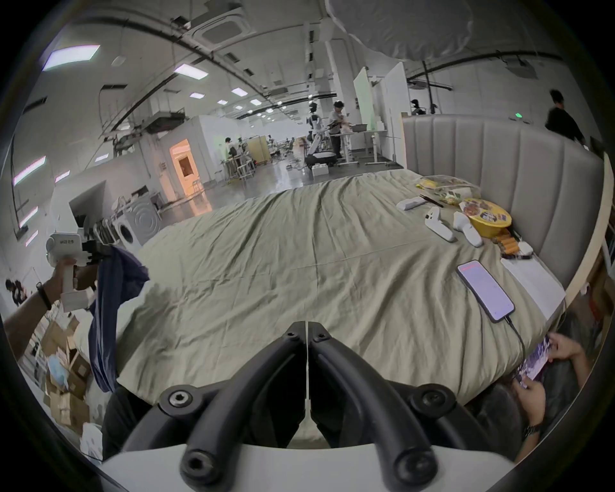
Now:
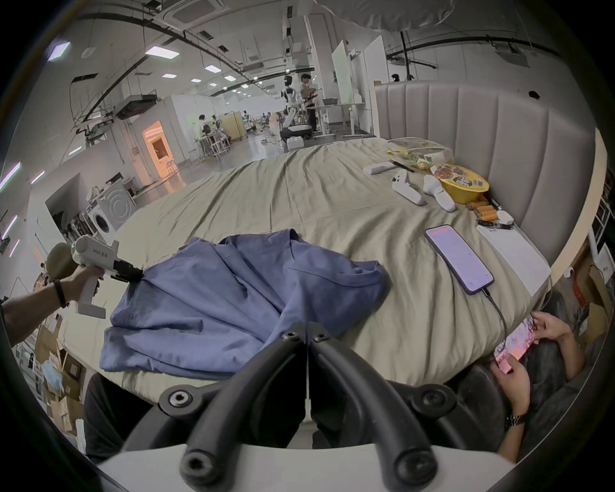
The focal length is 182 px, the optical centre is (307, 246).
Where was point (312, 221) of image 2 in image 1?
[355, 257]
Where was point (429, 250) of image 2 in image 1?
[460, 284]
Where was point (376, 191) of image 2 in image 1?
[411, 227]
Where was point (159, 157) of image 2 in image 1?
[185, 174]
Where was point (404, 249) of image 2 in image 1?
[440, 285]
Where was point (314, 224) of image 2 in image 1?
[358, 261]
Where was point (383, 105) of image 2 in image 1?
[411, 138]
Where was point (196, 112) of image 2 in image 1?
[222, 134]
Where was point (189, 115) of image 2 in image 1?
[216, 136]
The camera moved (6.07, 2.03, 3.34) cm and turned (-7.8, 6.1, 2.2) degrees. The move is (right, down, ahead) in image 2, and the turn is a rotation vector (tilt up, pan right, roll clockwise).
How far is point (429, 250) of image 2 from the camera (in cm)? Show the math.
In image 1: (460, 284)
Lens distortion: too large to triangulate
Depth ≈ 29.4 cm
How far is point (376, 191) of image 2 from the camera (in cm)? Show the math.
In image 1: (411, 227)
Lens distortion: too large to triangulate
Depth ≈ 47.2 cm
